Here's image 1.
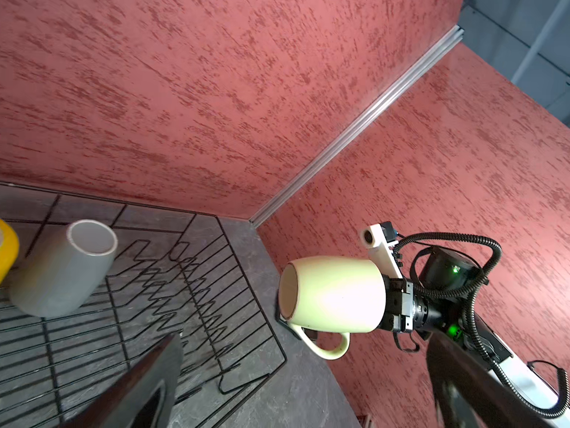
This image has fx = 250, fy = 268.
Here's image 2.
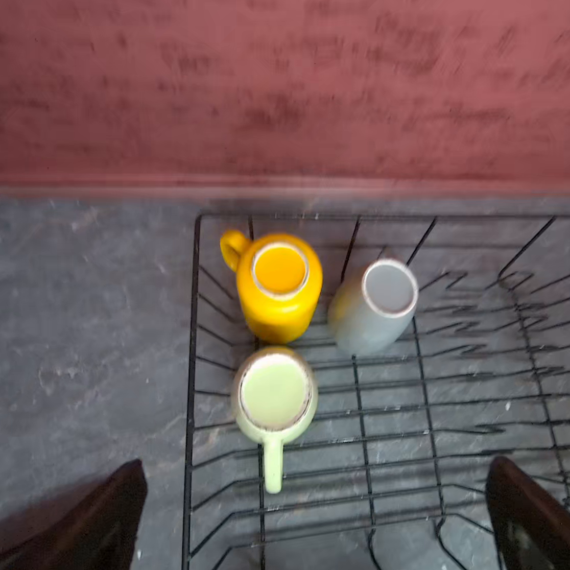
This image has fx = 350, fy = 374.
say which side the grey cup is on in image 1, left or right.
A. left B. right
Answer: A. left
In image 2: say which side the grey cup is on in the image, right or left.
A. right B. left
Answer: A. right
